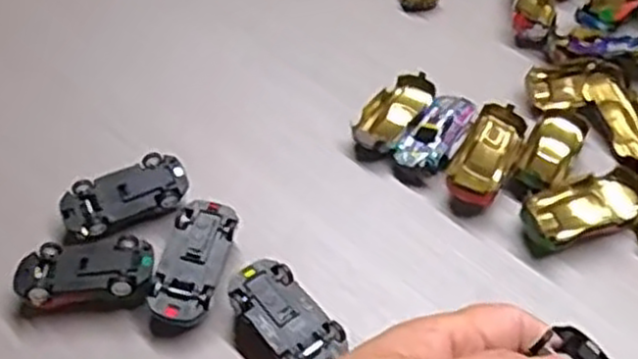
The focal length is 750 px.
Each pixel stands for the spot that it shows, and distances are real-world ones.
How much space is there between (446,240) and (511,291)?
1.65 inches

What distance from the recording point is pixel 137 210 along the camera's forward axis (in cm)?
39.7

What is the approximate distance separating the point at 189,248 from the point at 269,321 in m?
0.057

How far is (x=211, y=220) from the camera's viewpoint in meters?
0.387

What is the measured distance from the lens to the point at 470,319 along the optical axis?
282 mm

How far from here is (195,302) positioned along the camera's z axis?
0.362 metres

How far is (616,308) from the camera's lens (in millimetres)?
378

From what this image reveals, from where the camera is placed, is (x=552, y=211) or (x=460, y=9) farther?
(x=460, y=9)

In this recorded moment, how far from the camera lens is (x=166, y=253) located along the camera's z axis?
376 mm

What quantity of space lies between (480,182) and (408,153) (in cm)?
4.5

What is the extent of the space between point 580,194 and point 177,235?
21.2 cm

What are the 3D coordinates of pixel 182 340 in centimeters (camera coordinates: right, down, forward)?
(-6.4, 7.6, 36.4)

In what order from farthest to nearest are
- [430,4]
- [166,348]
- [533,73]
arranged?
[430,4], [533,73], [166,348]

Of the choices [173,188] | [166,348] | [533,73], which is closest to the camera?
[166,348]

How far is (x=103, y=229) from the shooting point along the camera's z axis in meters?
0.394

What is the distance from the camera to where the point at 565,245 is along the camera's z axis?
1.261 feet

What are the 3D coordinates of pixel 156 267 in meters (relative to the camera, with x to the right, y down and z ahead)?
(-0.079, 0.042, 0.371)

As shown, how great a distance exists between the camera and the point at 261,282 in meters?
0.363

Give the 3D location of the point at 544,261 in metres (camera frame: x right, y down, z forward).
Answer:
(0.117, 0.042, 0.393)

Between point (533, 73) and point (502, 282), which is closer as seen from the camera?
point (502, 282)

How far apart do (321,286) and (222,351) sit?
55mm

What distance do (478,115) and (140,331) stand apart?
0.218 meters

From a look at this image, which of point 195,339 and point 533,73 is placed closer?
point 195,339
